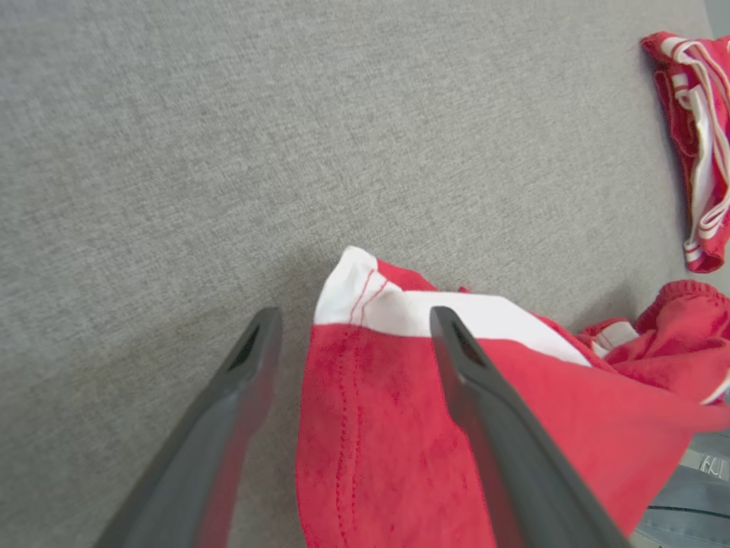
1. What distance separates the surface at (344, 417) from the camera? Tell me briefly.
The depth of the surface at (344, 417) is 0.111 m.
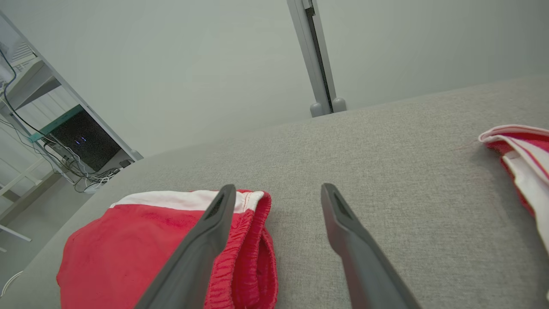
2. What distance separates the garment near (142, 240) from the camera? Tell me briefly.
The depth of the garment near (142, 240) is 0.220 m.
